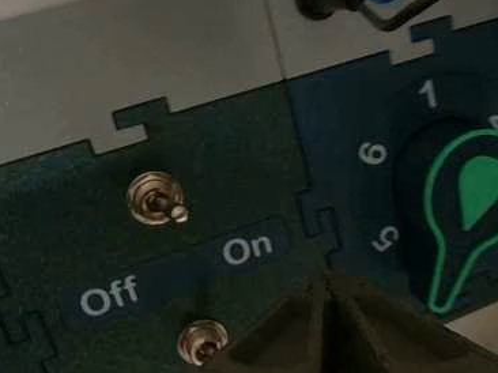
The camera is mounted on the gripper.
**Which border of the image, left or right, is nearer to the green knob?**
Right.

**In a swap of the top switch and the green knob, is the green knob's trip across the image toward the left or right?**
Left.

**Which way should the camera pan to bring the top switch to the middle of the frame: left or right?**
Left.

